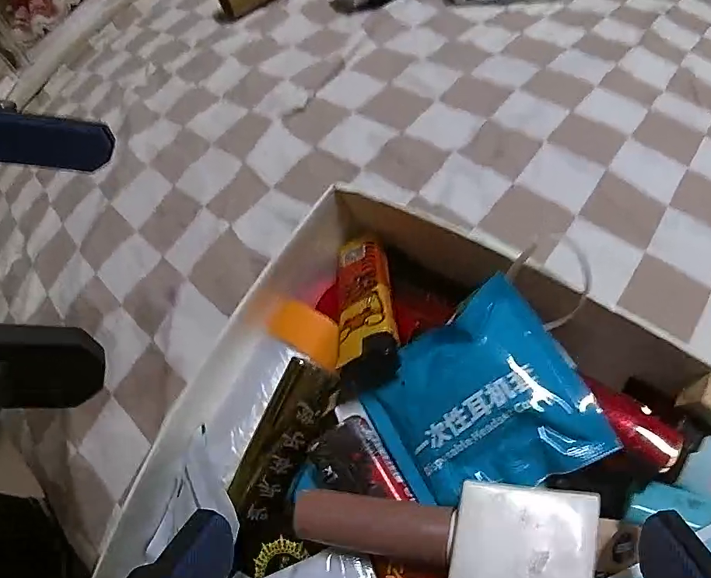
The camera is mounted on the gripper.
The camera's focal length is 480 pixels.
distant one of the spot at pixel (501, 425), the spot at pixel (78, 306):
spot at pixel (78, 306)
range to the spot at pixel (648, 275) (millimeters):
200
deeper of the spot at pixel (224, 393) and the spot at pixel (565, 114):
spot at pixel (565, 114)
larger camera distance the spot at pixel (664, 201) or the spot at pixel (373, 296):
spot at pixel (664, 201)
the spot at pixel (664, 201) to the spot at pixel (373, 296) straight line (millimeters):
172
